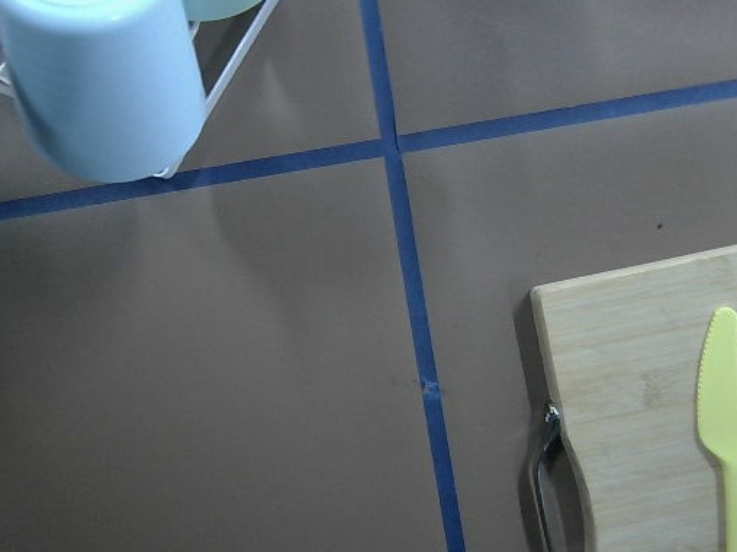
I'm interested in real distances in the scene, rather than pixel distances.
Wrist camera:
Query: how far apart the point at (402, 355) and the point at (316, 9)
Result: 0.190 m or so.
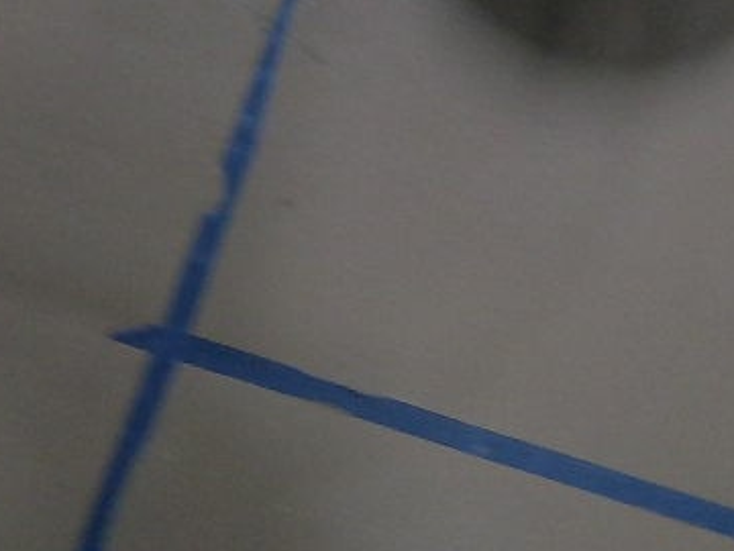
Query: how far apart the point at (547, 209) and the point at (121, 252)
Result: 0.143 m or so.
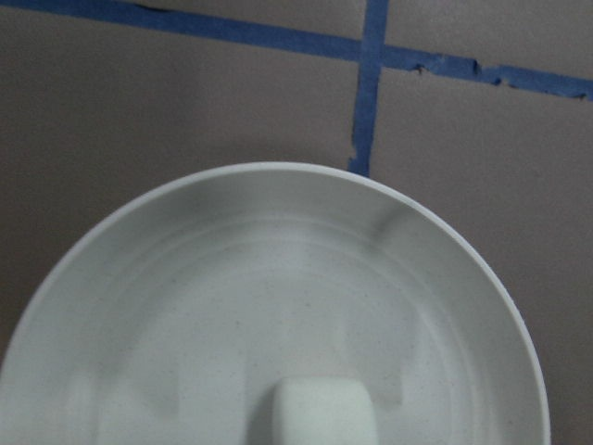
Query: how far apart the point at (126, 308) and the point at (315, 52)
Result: 0.137 m or so.
